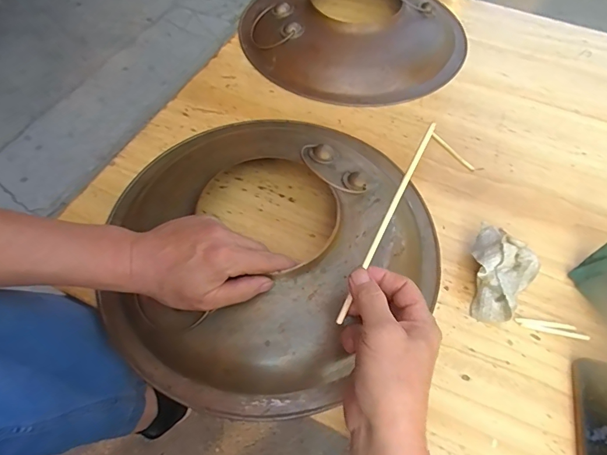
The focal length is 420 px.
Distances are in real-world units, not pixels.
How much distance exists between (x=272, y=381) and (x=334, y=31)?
0.486 m

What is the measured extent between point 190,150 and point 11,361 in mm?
292

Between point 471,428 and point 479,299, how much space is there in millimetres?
122

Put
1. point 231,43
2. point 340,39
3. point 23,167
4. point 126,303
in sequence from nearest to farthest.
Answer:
point 126,303, point 340,39, point 231,43, point 23,167

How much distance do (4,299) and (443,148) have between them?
19.72 inches

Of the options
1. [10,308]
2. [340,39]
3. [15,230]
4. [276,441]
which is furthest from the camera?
[276,441]

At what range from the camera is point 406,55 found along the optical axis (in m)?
0.618

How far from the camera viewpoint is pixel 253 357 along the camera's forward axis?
37.3cm

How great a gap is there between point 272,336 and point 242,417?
76mm

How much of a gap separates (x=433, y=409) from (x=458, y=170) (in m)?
0.294

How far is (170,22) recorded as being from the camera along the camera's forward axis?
1.416 meters

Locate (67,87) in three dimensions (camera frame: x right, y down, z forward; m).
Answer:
(-0.732, -0.434, 1.291)

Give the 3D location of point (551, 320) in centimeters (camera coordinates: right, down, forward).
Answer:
(25.2, 9.5, 42.4)

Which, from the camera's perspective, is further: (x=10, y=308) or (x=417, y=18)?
(x=417, y=18)

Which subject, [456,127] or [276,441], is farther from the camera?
[276,441]

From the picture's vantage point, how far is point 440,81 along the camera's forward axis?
0.623 m

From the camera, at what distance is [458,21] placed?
0.688 meters

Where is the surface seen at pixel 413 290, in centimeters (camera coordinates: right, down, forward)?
(8.8, 5.1, 33.4)

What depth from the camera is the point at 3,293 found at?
1.148ft

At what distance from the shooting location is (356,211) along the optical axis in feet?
1.449

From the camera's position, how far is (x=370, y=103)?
59.3 centimetres

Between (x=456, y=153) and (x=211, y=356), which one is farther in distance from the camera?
(x=456, y=153)

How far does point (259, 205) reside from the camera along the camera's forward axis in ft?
1.626
